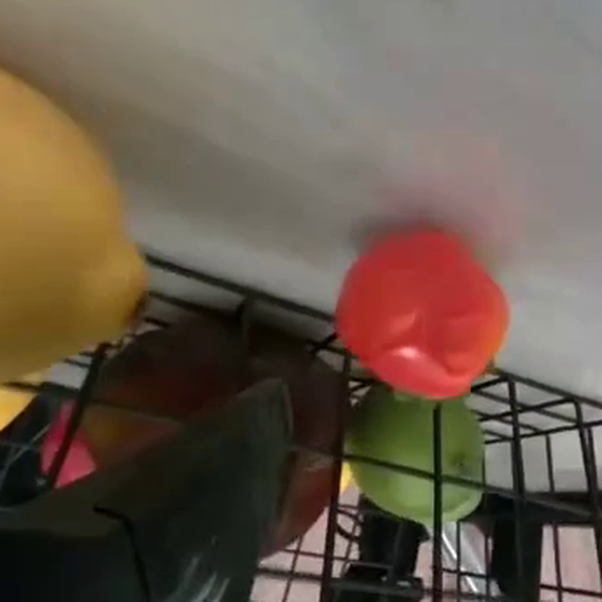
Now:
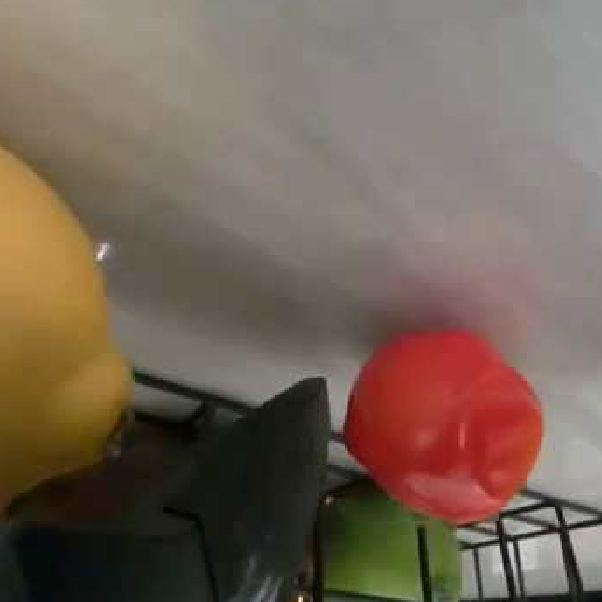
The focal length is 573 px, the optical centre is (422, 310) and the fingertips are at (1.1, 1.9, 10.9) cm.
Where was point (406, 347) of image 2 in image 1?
[385, 255]
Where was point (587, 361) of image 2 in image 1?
[585, 260]
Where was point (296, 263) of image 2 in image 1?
[294, 178]
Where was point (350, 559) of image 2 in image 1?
[379, 435]
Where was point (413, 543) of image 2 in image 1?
[429, 423]
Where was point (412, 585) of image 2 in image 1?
[427, 457]
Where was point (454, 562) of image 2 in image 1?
[476, 444]
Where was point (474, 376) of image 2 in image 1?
[443, 286]
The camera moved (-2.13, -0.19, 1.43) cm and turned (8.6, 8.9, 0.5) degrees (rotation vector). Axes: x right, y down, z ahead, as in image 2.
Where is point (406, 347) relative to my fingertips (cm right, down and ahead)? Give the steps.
Same point in image 1: (385, 255)
Lens distortion: small
Without the rotation = (385, 255) rotated by (-8.6, -8.9, -0.5) degrees = (294, 342)
Shift in x = 294 - 406 = -112 px
Pixels from centre = 294 - 422 = -128 px
Depth = (focal length × move right - pixels from centre × move ahead) / shift = (573 × (-2.13) - (-128) × 1.43) / (-112) = (-1220.49 - (-183.04)) / (-112) = -1037.45 / (-112) = 9.3 cm
Right of the camera = (x - centre x) × depth / focal length = (406 - 422) × 9.3 / 573 = -0.3 cm
Down from the camera = (y - centre y) × depth / focal length = (347 - 310) × 9.3 / 573 = 0.6 cm
From the fingertips = (right, down, depth) - fingertips = (-0.3, 0.6, 9.3) - (1.1, 1.9, 10.9) = (-1.4, -1.3, -1.6) cm
Would the fingertips close on that exact spot? maybe
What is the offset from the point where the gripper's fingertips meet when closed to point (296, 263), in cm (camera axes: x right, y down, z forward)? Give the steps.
Same point in image 1: (294, 178)
Lens distortion: small
Without the rotation = (294, 178) rotated by (-8.6, -8.9, -0.5) degrees = (200, 264)
Shift in x = 200 - 296 = -96 px
Pixels from centre = 200 - 422 = -222 px
Depth = (focal length × move right - pixels from centre × move ahead) / shift = (573 × (-2.13) - (-222) × 1.43) / (-96) = (-1220.49 - (-317.46)) / (-96) = -903.03 / (-96) = 9.4 cm
Right of the camera = (x - centre x) × depth / focal length = (296 - 422) × 9.4 / 573 = -2.1 cm
Down from the camera = (y - centre y) × depth / focal length = (263 - 310) × 9.4 / 573 = -0.8 cm
From the fingertips = (right, down, depth) - fingertips = (-2.1, -0.8, 9.4) - (1.1, 1.9, 10.9) = (-3.2, -2.7, -1.5) cm
Would the fingertips close on that exact spot? no
